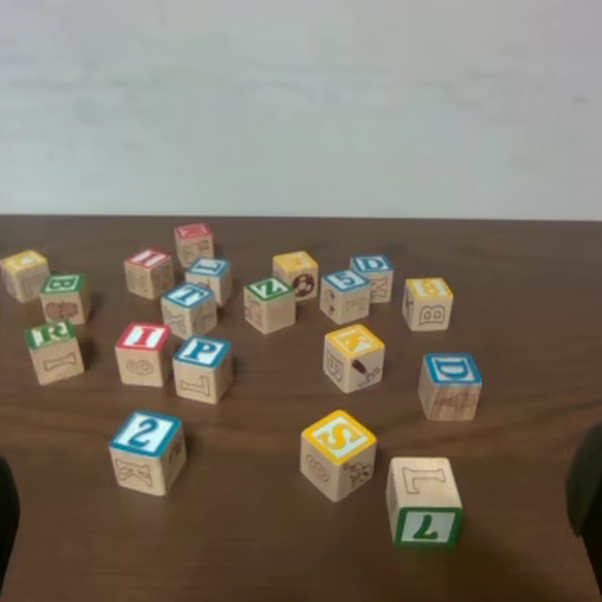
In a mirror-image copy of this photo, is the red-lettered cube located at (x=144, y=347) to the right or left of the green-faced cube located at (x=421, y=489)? right
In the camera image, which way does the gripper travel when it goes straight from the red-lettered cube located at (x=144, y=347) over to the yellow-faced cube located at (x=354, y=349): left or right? right
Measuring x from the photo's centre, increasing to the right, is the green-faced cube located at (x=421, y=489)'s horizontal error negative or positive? positive
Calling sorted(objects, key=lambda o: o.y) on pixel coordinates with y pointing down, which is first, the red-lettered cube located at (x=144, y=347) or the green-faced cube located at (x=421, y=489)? the red-lettered cube
